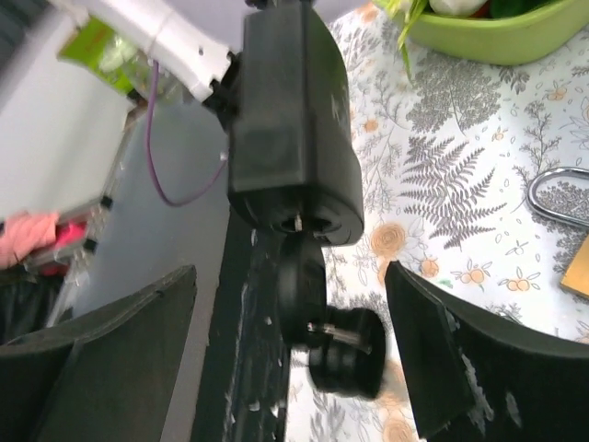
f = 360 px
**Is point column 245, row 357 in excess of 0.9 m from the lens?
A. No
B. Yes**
A. No

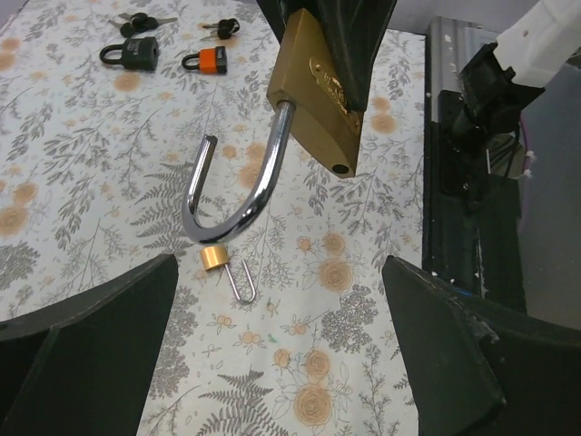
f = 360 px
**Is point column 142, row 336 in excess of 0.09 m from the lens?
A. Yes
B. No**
A. Yes

